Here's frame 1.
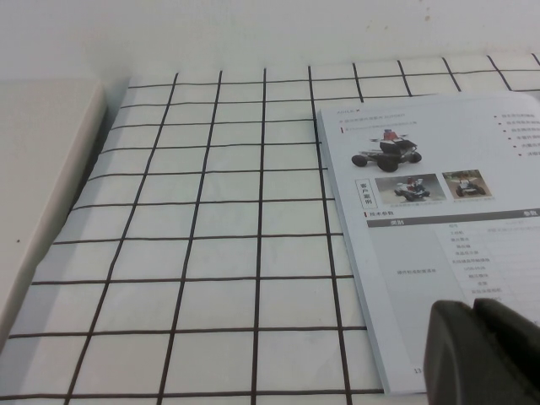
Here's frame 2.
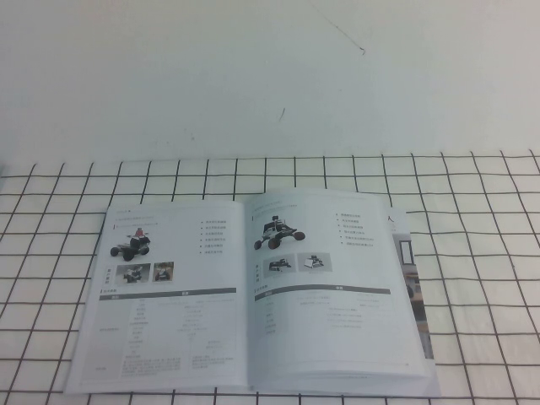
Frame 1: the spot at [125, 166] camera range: 50.0 centimeters
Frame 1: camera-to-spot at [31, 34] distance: 60.3 centimeters
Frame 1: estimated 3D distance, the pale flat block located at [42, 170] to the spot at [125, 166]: 7.6 centimeters
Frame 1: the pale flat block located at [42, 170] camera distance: 49.0 centimeters
